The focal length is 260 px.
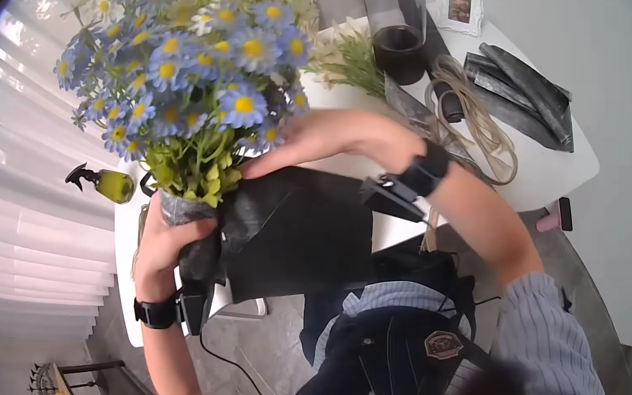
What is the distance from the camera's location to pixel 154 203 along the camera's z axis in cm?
22.9

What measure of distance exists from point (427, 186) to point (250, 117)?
16.9 centimetres

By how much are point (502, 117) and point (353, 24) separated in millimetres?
363

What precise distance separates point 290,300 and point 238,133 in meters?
1.095

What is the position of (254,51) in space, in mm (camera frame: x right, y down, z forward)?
(-26, -59, 90)

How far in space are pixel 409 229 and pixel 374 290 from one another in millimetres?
156

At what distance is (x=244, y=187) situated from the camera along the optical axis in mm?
256

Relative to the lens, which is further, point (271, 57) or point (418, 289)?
point (418, 289)

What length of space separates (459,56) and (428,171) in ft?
1.352

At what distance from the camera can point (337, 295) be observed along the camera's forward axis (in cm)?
49.1

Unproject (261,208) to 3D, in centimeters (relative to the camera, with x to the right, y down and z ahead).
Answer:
(-5.6, 1.1, 26.0)

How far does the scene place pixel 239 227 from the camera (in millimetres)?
261

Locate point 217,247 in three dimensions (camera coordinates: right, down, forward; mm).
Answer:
(-109, 53, 263)

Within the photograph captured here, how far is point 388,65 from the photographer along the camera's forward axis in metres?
0.473

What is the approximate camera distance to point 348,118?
8.19 inches

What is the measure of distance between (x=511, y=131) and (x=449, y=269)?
32.5 centimetres

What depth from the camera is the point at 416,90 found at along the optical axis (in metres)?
0.437

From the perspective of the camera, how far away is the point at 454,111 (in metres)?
0.379

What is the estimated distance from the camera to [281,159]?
20.9 cm
